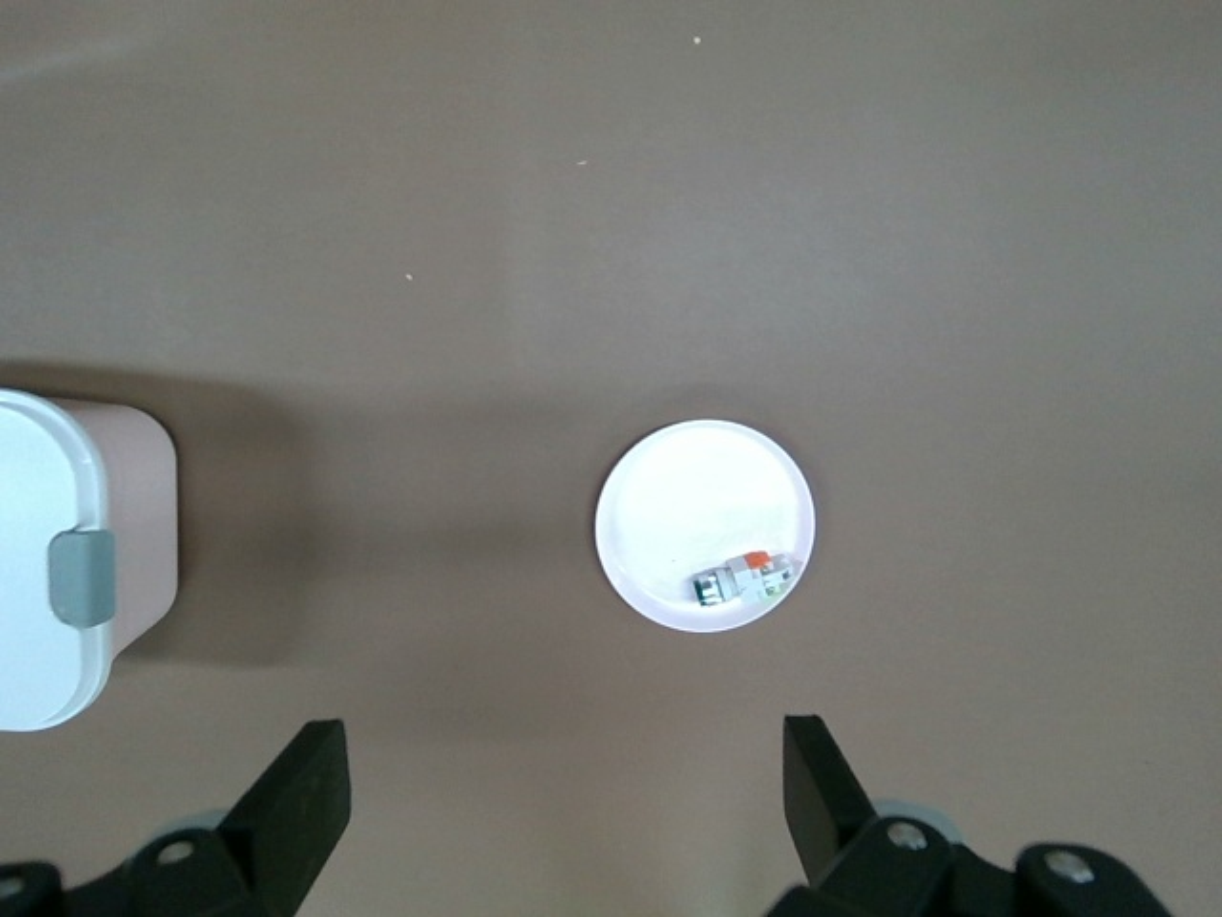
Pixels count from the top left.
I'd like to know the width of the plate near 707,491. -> about 18.5 cm
